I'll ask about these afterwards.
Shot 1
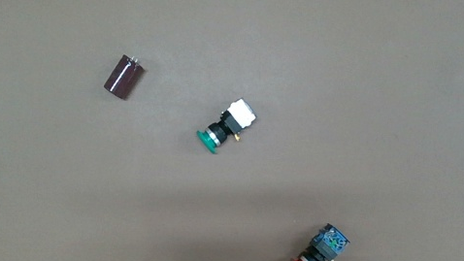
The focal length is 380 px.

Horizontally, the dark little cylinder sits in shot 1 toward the left.
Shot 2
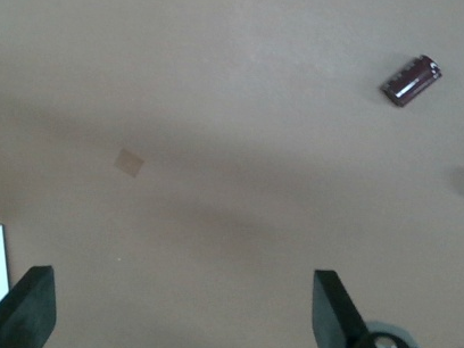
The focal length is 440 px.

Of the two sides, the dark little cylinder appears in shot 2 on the right.
